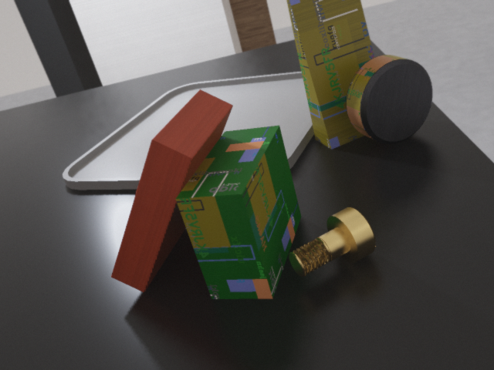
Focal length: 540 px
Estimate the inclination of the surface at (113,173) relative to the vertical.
About 90°
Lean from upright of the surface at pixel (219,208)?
About 0°
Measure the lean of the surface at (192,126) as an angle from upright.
About 55°
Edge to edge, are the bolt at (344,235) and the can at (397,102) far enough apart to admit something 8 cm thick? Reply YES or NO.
YES
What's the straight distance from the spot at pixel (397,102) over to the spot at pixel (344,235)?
About 20 cm
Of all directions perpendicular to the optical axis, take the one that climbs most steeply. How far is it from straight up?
About 27°
